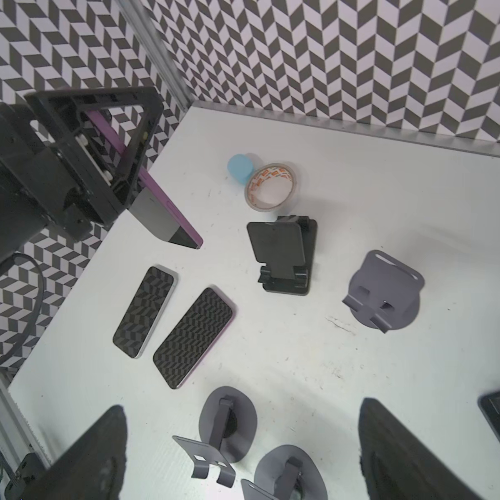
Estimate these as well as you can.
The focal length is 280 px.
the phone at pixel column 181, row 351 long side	6 inches.
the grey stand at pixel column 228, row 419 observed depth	14 inches.
